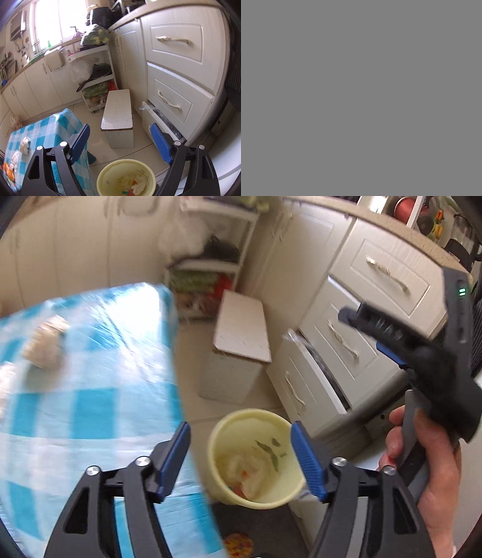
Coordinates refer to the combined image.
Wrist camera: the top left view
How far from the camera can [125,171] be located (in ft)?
1.230

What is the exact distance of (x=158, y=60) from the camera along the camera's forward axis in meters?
0.307

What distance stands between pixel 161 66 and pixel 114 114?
1.174ft

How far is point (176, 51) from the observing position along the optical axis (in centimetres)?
21.0

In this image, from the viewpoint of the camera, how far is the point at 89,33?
1.757 ft

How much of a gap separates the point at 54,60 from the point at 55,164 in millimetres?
864

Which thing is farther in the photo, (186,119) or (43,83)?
(43,83)

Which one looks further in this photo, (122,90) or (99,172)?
(122,90)

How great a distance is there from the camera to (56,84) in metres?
0.882

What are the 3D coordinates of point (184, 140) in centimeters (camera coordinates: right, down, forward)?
(26.3, 16.1, 28.5)

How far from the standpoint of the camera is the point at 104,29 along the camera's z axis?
559 mm

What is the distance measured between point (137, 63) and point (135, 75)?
4.30 inches

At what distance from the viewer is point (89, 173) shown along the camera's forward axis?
12.51 inches

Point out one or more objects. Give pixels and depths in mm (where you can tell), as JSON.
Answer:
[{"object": "low white stool", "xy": [119, 111], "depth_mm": 544}, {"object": "pale tiled floor", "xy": [140, 150], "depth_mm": 570}, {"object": "bright window", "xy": [49, 22]}, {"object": "white shelf rack", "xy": [99, 80], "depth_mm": 803}]

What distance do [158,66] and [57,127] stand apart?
45.4 centimetres

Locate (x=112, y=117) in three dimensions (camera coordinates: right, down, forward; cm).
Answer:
(-4.4, 9.4, 51.2)

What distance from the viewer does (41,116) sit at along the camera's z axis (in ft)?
3.286

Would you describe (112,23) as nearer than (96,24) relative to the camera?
No
